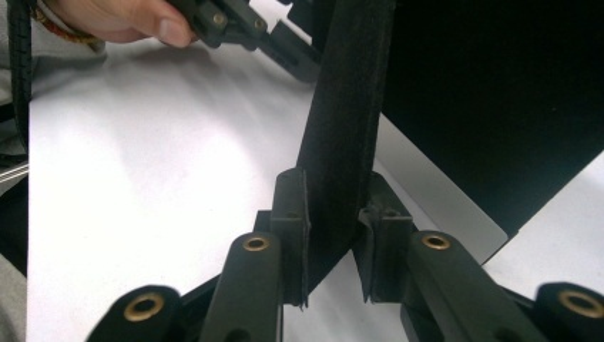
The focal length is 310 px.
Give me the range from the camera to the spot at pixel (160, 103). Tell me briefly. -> Roughly 0.222 m.
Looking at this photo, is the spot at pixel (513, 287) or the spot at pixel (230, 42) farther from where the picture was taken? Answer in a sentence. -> It would be the spot at pixel (230, 42).
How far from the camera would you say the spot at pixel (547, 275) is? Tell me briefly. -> Estimated at 0.131 m.
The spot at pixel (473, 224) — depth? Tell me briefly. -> Estimated at 0.147 m.
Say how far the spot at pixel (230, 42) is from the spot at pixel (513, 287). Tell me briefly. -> Roughly 0.185 m in a straight line.
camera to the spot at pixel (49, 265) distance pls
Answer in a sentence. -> I'd estimate 0.150 m.
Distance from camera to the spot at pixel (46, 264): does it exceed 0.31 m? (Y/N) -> N
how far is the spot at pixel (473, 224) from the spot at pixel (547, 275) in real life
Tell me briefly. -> 0.034 m
